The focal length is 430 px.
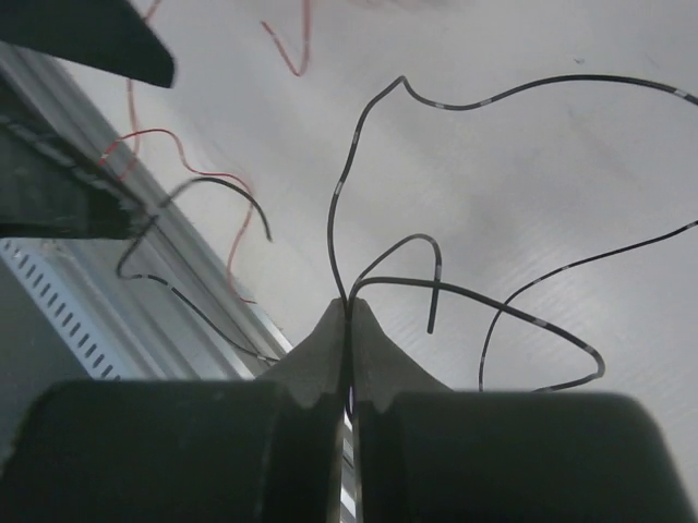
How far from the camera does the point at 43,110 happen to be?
34.3 cm

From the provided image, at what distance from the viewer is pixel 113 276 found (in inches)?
13.40

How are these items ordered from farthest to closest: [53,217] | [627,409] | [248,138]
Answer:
[248,138] > [53,217] > [627,409]

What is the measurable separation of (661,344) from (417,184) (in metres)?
0.17

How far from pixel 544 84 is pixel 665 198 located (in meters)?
0.09

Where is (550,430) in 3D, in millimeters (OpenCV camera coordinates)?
(14, 13, 31)

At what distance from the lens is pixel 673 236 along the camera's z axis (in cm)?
23.5

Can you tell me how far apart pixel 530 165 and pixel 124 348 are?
33.2 centimetres

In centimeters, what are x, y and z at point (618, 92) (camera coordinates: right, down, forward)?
(14.6, -9.4, 23.5)

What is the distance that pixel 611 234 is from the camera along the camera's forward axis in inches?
9.56

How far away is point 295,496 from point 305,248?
252 millimetres

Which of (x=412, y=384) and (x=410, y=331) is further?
(x=410, y=331)

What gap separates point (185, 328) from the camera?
32.5 centimetres

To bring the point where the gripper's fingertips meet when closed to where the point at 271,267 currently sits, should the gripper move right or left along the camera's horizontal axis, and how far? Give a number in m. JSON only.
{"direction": "left", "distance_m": 0.058}

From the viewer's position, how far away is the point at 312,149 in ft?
0.93

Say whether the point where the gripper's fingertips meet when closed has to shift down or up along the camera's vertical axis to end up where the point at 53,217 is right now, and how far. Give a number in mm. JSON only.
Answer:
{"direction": "up", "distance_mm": 28}

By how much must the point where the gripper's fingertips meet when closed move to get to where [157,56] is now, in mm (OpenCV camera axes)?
(-80, -102, 24)

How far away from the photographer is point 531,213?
0.830 ft

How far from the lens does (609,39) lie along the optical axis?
0.23m

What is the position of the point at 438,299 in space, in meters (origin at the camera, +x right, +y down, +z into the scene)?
(0.053, 0.024, 0.272)

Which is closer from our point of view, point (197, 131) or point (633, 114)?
point (633, 114)

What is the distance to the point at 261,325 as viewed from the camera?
31.0 cm

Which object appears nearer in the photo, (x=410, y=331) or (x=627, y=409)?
(x=627, y=409)

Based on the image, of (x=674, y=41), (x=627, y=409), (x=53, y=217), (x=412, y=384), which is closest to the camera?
(x=627, y=409)

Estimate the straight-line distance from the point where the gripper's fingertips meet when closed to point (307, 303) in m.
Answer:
0.15

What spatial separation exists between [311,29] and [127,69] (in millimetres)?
142

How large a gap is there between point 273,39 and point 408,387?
0.28 metres
